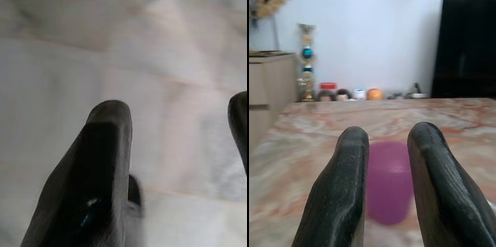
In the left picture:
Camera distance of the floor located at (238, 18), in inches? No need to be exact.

29 in

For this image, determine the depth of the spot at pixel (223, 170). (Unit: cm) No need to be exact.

65 cm

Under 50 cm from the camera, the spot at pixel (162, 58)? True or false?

false

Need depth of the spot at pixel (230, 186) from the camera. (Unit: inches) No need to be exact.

25 in

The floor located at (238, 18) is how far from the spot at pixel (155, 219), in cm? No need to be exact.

56 cm

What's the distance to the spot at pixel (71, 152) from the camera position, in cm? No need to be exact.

7 cm

